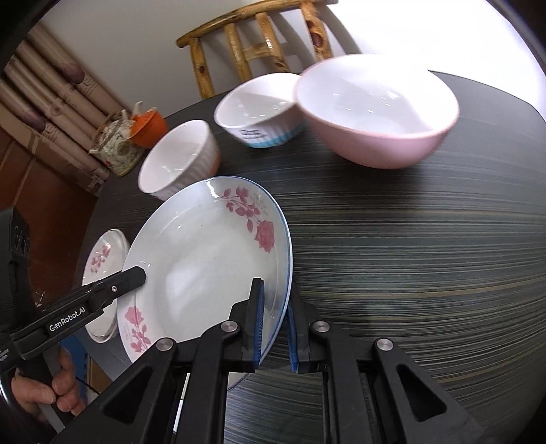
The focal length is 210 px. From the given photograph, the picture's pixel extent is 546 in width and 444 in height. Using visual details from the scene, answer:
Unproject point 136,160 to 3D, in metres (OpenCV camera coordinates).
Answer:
(-0.313, -0.165, 0.393)

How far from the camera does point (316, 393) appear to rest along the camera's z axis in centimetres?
13.3

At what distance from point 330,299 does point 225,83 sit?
2.192 feet

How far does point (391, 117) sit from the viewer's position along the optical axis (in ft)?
0.578

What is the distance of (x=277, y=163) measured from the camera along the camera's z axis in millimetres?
237

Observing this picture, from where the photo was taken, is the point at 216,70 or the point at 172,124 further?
the point at 216,70

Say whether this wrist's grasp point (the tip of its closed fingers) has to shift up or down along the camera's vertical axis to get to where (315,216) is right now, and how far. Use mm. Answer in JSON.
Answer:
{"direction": "up", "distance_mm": 51}

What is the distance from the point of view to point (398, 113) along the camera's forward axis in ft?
0.555

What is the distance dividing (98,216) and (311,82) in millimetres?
538

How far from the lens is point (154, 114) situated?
12.70 inches

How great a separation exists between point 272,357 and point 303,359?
115 mm

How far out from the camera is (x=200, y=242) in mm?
173

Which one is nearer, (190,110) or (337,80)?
(337,80)

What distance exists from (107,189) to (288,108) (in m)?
0.520

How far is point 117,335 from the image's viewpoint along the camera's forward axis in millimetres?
230

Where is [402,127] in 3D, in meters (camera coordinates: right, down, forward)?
(0.137, -0.109, 0.170)

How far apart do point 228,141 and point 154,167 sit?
116 mm

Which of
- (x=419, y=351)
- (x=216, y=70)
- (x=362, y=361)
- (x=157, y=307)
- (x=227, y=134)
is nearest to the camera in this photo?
(x=362, y=361)

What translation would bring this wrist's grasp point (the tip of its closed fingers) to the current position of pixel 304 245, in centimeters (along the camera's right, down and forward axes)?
(2.9, -2.4, 5.9)

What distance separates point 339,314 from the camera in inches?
6.10

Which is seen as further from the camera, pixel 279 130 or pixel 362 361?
pixel 279 130

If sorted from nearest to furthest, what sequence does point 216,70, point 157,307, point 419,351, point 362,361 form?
1. point 362,361
2. point 419,351
3. point 157,307
4. point 216,70

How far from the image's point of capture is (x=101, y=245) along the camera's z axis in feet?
0.901

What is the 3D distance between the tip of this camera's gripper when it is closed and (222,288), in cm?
4.2

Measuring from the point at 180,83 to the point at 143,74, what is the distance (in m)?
0.169

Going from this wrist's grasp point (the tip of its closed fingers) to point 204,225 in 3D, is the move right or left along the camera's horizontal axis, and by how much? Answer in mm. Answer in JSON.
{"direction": "left", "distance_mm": 59}

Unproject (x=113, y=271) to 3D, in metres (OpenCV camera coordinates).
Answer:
(-0.254, 0.063, 0.265)
